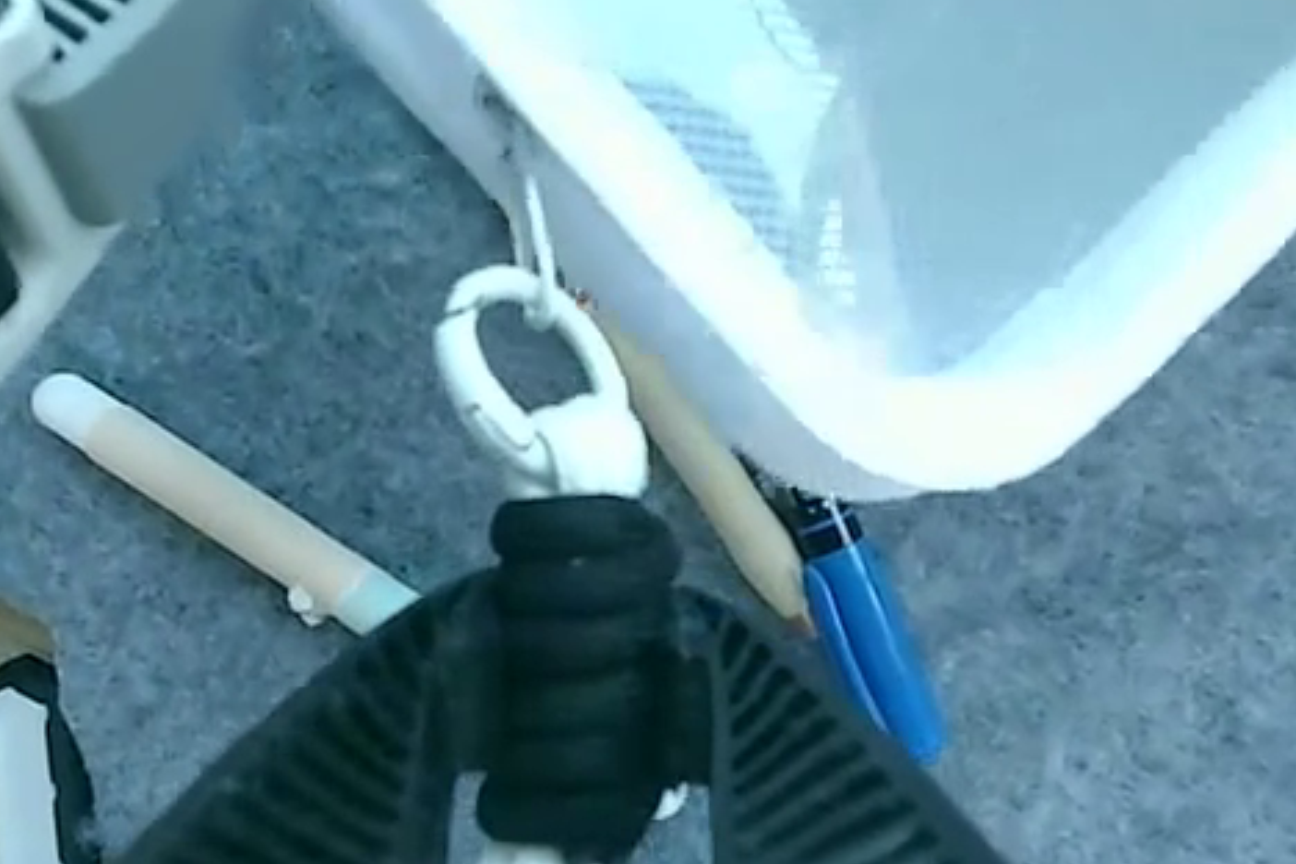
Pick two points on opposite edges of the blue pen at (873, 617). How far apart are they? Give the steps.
True span ≈ 1.5 cm
Edge pixels: (822, 639), (901, 606)
Span in pixels = √((901 − 822)² + (639 − 606)²) = 86 px
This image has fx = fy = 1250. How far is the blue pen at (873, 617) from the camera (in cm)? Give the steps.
Distance = focal length × true span ÷ span in pixels = 1250 × 1.5 ÷ 86 = 21.8 cm
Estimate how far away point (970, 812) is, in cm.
22.8
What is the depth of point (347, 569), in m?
0.23
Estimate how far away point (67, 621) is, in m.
0.24
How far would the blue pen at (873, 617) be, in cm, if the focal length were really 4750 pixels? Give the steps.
Distance = focal length × true span ÷ span in pixels = 4750 × 1.5 ÷ 86 = 82.8 cm
